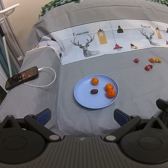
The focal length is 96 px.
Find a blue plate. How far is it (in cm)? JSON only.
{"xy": [84, 99], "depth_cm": 41.9}
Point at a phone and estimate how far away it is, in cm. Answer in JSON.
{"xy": [21, 77], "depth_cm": 33.9}
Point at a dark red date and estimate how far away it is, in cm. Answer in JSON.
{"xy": [94, 91], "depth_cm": 42.3}
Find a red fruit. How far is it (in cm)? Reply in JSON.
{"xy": [136, 60], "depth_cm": 52.4}
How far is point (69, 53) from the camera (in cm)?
71.1
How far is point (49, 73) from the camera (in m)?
0.41
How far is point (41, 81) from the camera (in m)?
0.36
